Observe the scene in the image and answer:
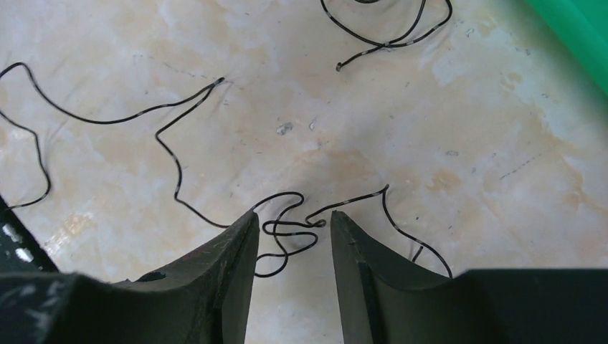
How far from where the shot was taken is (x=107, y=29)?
0.581 ft

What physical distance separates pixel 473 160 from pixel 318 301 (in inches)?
4.25

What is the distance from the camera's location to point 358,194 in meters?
0.16

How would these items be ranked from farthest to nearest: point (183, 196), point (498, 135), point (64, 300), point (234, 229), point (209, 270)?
point (183, 196) → point (498, 135) → point (234, 229) → point (209, 270) → point (64, 300)

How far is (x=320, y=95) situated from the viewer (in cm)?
16.1

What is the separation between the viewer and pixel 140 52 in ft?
0.57

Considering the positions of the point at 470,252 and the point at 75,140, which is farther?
the point at 75,140

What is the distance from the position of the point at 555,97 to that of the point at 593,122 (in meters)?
0.02

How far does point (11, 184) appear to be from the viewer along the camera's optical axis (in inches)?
7.61

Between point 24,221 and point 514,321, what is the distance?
0.843 ft

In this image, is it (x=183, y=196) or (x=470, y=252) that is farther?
(x=183, y=196)

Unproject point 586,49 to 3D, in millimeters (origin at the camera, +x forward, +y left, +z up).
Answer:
(115, -106, 47)

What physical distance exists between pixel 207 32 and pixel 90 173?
10.9cm

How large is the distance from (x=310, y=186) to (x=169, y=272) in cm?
9.8

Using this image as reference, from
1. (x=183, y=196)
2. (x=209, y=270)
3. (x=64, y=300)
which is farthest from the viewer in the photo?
(x=183, y=196)

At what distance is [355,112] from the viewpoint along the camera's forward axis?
0.16m

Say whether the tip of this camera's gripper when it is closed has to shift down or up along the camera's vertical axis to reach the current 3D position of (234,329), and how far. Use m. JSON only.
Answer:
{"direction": "down", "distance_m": 0.024}

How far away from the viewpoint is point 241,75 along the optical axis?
167 mm

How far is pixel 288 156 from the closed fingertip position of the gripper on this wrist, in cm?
3.4

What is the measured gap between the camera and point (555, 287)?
0.108 feet

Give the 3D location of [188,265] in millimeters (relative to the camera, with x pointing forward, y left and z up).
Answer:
(82, 31, -24)

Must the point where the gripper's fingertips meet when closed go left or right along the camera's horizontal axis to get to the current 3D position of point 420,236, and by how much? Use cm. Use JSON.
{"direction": "right", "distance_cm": 6.3}

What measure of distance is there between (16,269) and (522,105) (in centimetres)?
30.5

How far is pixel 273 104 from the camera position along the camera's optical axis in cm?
16.5

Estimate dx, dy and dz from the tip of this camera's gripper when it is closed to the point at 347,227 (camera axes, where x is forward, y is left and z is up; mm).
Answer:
(-32, -20, 0)

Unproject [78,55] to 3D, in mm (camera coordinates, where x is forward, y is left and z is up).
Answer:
(181, 133, 70)

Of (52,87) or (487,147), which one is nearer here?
(487,147)
